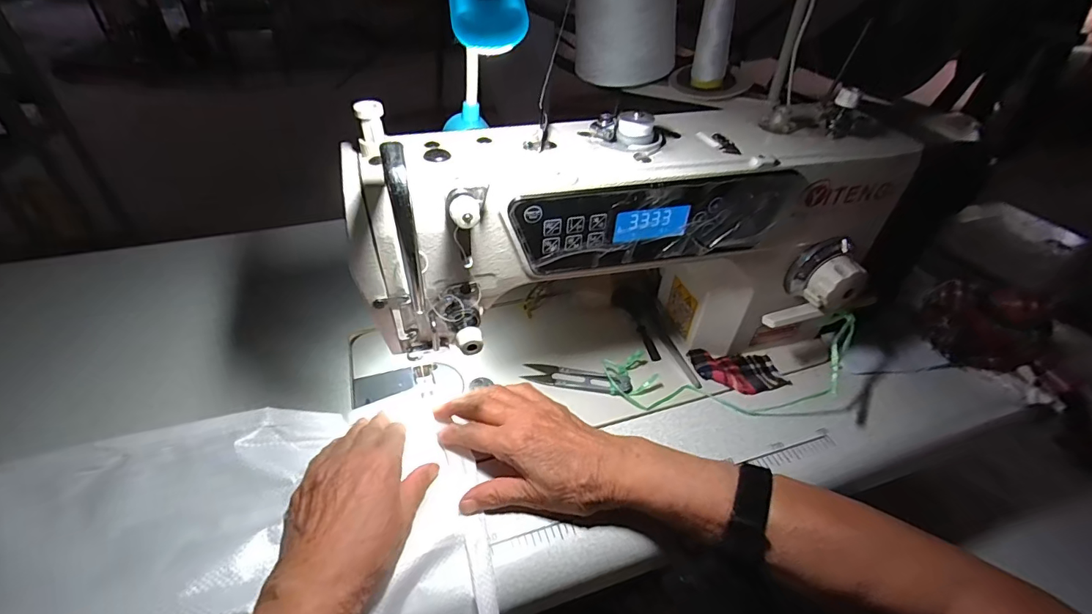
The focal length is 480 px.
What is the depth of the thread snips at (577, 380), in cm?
45.6
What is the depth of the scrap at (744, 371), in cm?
46.9
